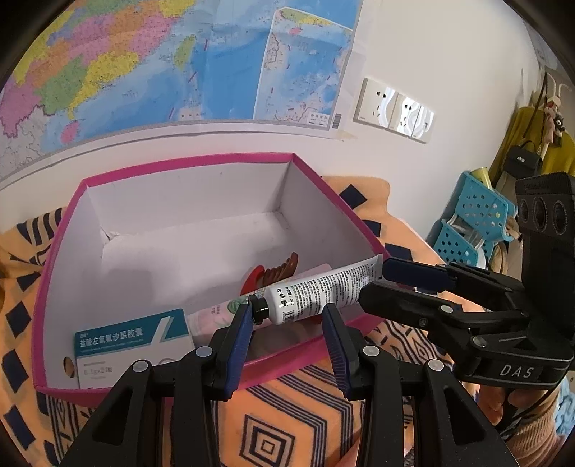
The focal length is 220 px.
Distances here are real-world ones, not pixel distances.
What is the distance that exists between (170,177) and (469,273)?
32.1cm

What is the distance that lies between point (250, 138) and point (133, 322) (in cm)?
27.7

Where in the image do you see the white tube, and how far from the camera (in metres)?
(323, 291), 0.132 metres

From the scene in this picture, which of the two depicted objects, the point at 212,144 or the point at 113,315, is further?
the point at 212,144

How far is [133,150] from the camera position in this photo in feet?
0.728

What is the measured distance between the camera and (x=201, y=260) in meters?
0.260

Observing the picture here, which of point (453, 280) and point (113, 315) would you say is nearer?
point (453, 280)

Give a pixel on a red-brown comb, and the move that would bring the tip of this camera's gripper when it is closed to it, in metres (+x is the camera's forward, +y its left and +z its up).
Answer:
(276, 273), offset (0.097, 0.012, 0.014)

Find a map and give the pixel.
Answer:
[144, 64]

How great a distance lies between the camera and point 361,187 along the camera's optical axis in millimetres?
406

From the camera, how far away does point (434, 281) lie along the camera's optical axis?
0.447ft

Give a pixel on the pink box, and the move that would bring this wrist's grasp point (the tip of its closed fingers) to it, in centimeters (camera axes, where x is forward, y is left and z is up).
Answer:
[187,161], offset (10.0, 12.2, 14.5)

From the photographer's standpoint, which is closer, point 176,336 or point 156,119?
point 176,336

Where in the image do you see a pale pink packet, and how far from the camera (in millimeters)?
(216, 312), 174 millimeters

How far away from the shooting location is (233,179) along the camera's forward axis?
27.8cm

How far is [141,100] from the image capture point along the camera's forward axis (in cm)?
18.1

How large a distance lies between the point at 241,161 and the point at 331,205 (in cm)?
12.8

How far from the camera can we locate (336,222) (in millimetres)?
236

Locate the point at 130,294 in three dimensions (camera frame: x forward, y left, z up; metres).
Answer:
(0.204, 0.182, -0.048)

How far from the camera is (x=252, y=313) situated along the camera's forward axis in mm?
117

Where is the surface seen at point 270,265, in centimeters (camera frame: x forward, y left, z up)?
(28.0, 2.3, -1.6)

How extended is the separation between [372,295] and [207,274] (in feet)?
0.652
